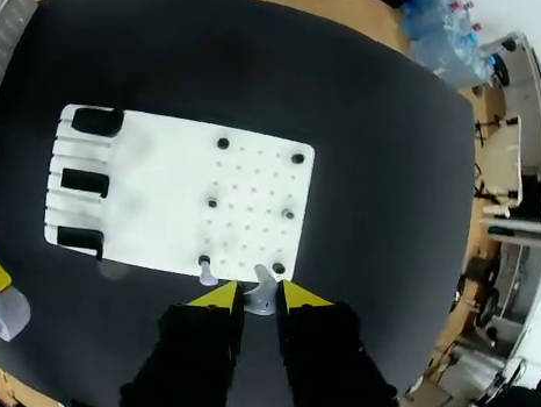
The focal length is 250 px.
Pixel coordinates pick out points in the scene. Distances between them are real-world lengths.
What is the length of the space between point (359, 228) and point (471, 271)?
1.901 m

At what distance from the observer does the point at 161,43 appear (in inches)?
8.56

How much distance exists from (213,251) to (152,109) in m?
0.162

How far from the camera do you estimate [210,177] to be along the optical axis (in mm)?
240

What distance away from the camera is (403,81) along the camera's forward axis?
0.990 feet

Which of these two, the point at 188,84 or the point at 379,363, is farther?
the point at 379,363

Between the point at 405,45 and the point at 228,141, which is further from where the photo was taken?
the point at 405,45

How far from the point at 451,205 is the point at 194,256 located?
0.410m

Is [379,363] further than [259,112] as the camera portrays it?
Yes

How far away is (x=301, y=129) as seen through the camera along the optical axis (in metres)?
0.266

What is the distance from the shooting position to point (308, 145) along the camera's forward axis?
10.35 inches

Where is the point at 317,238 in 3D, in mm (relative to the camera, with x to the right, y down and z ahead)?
(54, 41, 280)

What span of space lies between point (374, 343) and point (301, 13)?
50.0 cm

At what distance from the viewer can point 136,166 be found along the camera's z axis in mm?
219

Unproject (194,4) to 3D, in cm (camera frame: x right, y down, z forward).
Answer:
(-9.5, -24.8, 22.0)

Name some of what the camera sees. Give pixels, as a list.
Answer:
- small grey earbud (258, 297)

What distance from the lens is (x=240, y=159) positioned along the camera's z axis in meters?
0.247

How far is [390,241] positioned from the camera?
31.0 centimetres
